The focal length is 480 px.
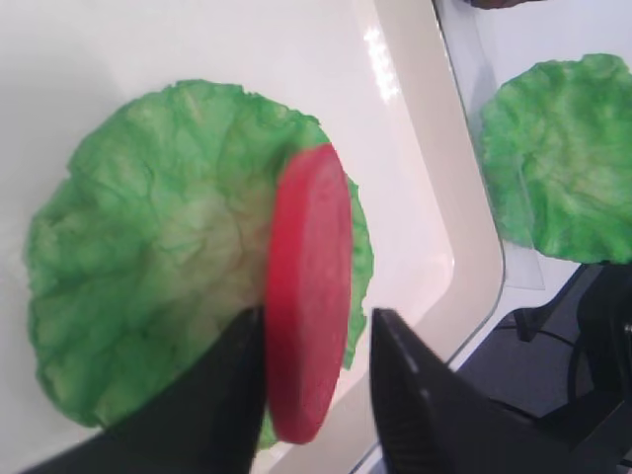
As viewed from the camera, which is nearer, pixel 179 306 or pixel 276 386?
pixel 276 386

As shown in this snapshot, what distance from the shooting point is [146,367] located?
0.14m

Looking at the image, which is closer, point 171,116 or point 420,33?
point 171,116

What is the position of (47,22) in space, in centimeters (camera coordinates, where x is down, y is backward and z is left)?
(-5.6, -14.1, 7.8)

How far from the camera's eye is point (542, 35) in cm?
32.8

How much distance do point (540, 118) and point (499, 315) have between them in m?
0.12

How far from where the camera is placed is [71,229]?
0.428ft

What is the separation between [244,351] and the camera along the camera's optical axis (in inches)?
3.67

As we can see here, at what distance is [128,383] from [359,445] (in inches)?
4.28

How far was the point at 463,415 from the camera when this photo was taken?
0.238 feet

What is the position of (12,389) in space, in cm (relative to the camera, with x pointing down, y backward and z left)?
(5.0, -14.0, 8.7)

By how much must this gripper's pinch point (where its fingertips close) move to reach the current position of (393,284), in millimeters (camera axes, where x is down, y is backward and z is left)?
(7, -121, -37)

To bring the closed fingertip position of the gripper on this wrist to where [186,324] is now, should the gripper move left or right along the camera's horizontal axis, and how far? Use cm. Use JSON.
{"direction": "left", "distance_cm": 4.2}

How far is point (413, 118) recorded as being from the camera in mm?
243

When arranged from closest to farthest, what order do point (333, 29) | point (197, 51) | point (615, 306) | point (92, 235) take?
point (92, 235), point (197, 51), point (333, 29), point (615, 306)

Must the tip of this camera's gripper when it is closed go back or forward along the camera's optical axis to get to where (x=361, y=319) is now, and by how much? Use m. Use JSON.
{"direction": "forward", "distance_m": 0.068}

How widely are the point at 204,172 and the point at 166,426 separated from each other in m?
0.10

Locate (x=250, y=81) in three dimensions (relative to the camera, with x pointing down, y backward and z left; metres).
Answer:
(-0.051, -0.183, 0.025)

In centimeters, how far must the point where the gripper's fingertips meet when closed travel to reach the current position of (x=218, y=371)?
4.0

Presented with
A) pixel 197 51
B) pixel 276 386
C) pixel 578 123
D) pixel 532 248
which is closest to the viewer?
pixel 276 386

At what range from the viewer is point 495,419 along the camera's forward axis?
0.07m

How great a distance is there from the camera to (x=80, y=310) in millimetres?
132

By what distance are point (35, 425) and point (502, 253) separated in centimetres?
21.5

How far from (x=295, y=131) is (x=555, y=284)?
0.877ft

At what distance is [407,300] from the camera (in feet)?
0.82

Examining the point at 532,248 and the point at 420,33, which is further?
the point at 532,248

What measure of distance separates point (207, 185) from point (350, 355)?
8.5cm
